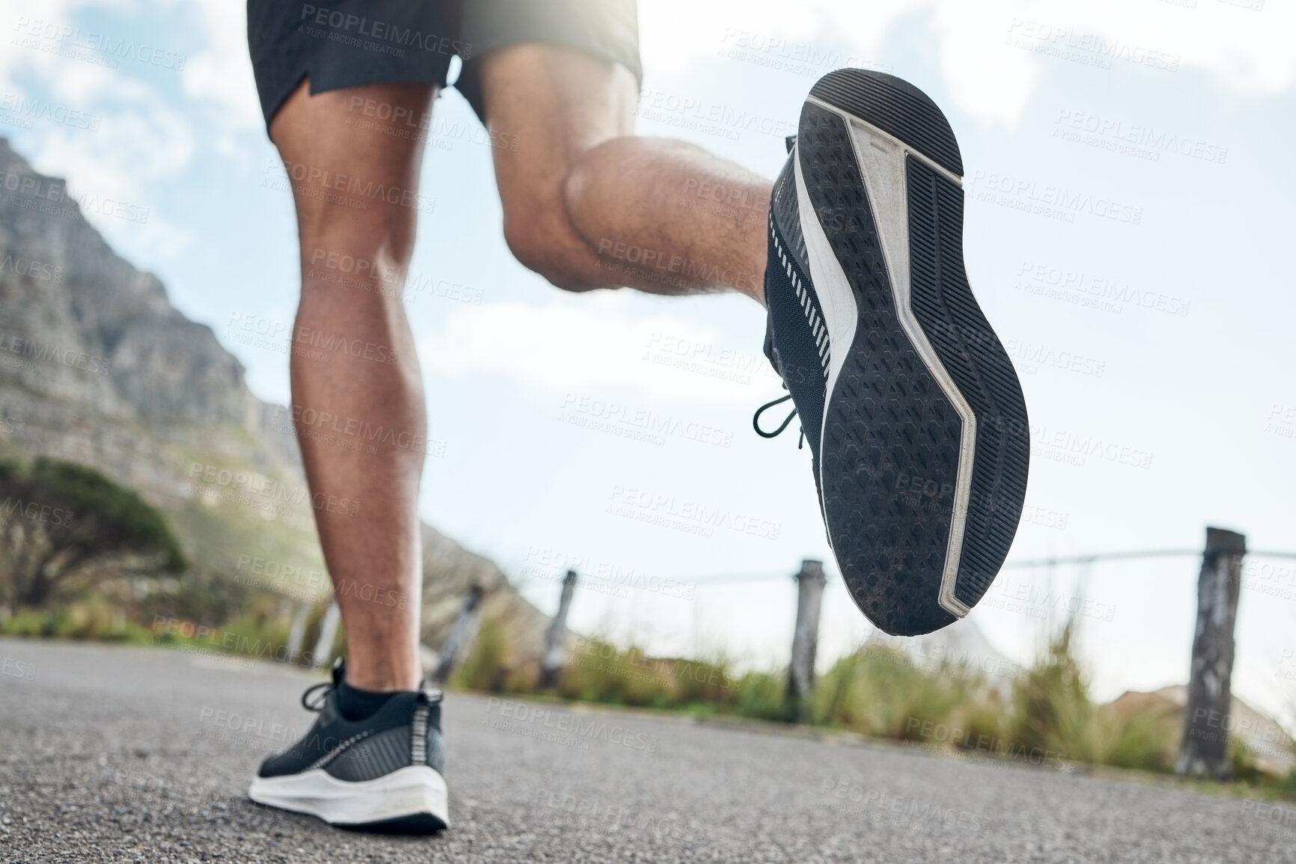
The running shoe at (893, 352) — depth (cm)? The range from the camera to the running shoe at (893, 352) is 68.2 cm.
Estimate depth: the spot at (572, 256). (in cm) The distance between the lens and the spot at (572, 256) is 86.4 cm.
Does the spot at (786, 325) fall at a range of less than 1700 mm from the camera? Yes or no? yes
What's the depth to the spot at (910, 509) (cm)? The spot at (910, 509) lies at roughly 66.8 cm from the camera.
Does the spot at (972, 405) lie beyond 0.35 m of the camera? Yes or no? yes
